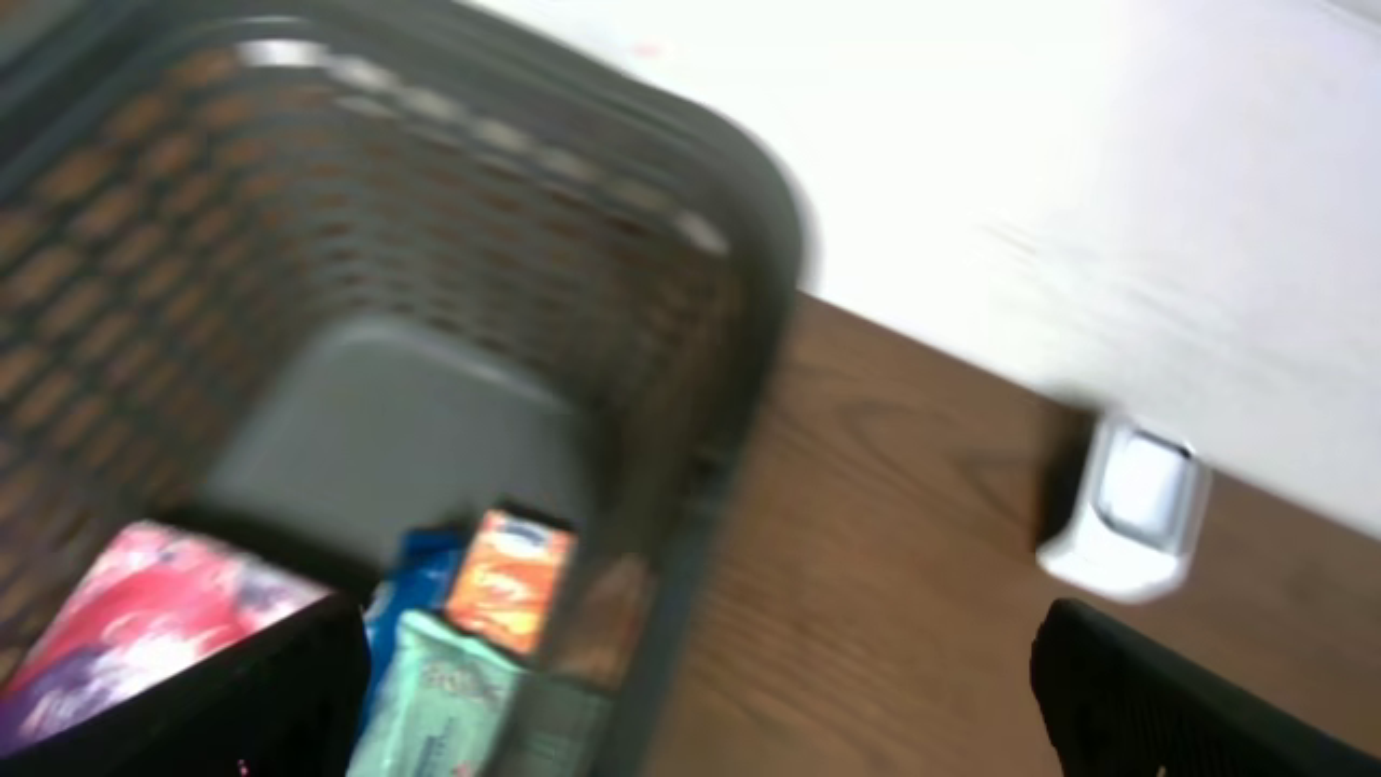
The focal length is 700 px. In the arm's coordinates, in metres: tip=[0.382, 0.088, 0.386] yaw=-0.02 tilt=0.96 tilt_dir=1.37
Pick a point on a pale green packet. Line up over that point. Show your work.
Pale green packet: at (447, 689)
Going straight down, the gripper lands at: (541, 725)
Offset right in the picture ≈ -0.051 m
Offset up in the picture ≈ 0.017 m
Picture right, in the arm's axes = (cos(yaw), sin(yaw)) = (cos(-0.02), sin(-0.02)) = (1.000, -0.020)
Picture up, in the arm's axes = (-sin(yaw), cos(yaw)) = (0.020, 1.000)
Move = offset right · picture right + offset up · picture up = -0.051 · (1.000, -0.020) + 0.017 · (0.020, 1.000) = (-0.051, 0.018) m
Goal = tip + move = (0.382, 0.088) + (-0.051, 0.018) = (0.331, 0.106) m
Length of the move = √((-0.051)² + 0.018²) = 0.054 m
Lined up before the move (within 0.02 m)? 0.054 ≥ 0.02, so no
